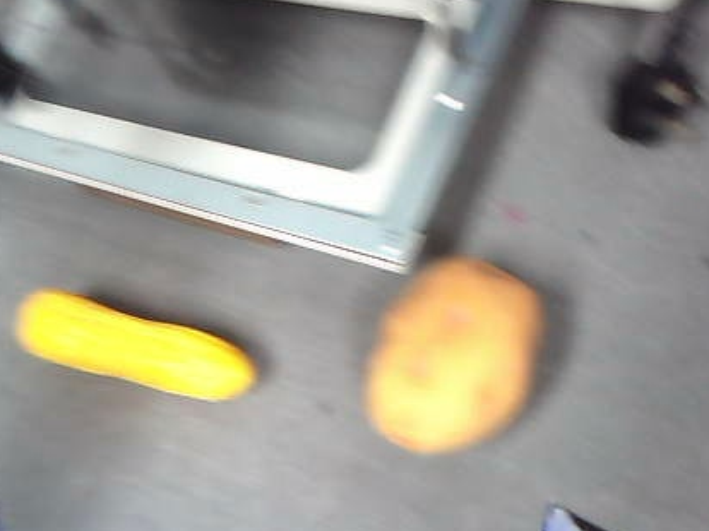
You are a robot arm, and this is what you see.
Exceeds 4 inches in width: the tan-orange potato seen at (458, 346)? Return a boolean. -> False
